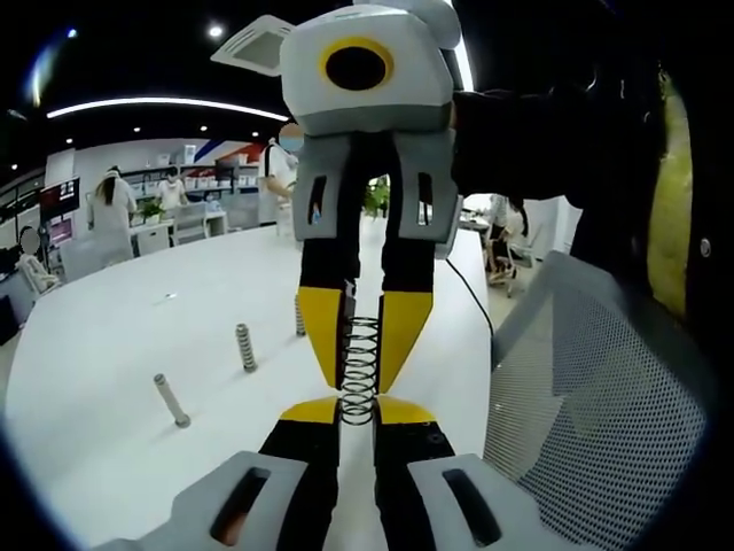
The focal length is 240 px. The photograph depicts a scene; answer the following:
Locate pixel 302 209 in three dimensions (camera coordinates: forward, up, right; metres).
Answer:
(0.112, 0.037, -0.029)

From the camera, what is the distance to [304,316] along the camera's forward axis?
106 mm

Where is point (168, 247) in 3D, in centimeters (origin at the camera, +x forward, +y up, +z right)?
(207.2, 42.5, -219.1)

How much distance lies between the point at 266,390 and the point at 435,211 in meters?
0.226

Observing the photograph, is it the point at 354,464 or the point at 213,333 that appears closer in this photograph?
the point at 354,464

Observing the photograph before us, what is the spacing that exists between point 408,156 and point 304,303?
8.5 centimetres

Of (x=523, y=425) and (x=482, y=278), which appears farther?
(x=482, y=278)

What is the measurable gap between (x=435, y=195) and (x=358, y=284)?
42.1 centimetres

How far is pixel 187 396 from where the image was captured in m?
0.186

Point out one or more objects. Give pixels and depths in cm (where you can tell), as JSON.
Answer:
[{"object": "bare pin", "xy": [171, 400], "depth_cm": 14.1}, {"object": "small steel spring", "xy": [359, 367]}]

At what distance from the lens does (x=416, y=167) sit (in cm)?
10.3

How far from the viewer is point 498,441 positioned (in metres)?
0.168

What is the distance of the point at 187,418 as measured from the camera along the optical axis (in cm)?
15.7

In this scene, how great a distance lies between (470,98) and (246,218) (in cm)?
299.3

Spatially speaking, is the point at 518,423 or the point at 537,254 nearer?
the point at 518,423

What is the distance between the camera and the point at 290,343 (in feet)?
0.996

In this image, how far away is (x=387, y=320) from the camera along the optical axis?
3.89 inches

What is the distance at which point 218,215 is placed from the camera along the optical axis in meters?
2.500
